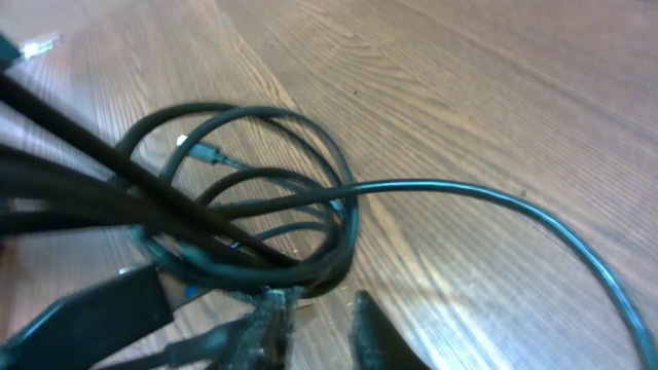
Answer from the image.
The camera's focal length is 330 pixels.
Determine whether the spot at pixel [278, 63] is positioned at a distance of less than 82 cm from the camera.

yes

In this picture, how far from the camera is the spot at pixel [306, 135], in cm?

36.0 cm

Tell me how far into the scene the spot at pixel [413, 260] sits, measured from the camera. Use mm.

257 mm

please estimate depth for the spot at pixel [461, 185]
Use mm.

282 mm

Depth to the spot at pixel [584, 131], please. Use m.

0.287 m

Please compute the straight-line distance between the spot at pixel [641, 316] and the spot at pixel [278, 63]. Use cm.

43.2 cm

